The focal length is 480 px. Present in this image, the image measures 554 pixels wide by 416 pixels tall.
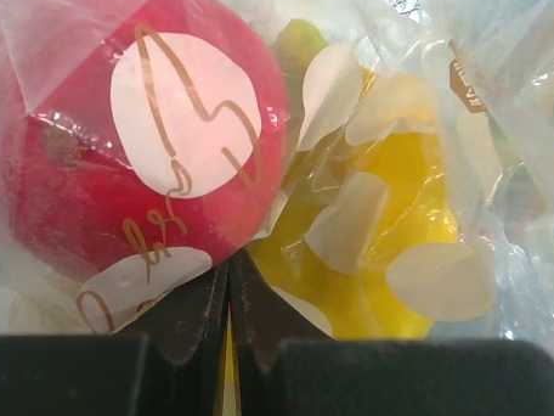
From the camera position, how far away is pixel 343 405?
32mm

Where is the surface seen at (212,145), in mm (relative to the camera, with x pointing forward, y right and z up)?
(85, -12, 11)

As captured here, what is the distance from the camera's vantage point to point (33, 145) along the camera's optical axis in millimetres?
75

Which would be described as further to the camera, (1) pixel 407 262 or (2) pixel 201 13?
(1) pixel 407 262

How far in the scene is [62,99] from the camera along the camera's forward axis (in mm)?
74

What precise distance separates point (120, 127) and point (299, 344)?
0.056m

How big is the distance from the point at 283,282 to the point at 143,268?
59mm

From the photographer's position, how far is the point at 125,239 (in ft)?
0.280

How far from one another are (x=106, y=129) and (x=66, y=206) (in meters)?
0.016

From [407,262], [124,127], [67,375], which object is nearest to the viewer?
[67,375]

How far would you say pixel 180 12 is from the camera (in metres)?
0.085

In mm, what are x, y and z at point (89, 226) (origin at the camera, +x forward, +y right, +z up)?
(83, -34, -3)

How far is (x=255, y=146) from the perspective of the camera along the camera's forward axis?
9.0 cm

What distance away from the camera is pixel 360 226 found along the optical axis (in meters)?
0.141

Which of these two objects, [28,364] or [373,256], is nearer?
[28,364]

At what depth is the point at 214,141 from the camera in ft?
0.278

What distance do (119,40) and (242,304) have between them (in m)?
0.054

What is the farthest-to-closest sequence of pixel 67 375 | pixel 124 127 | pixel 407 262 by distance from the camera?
pixel 407 262 → pixel 124 127 → pixel 67 375

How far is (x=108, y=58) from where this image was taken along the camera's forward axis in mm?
77

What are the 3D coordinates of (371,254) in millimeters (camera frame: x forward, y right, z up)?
(140, 27, -13)

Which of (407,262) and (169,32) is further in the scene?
(407,262)

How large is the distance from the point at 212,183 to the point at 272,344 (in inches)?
1.19

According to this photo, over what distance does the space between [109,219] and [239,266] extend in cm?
4.5
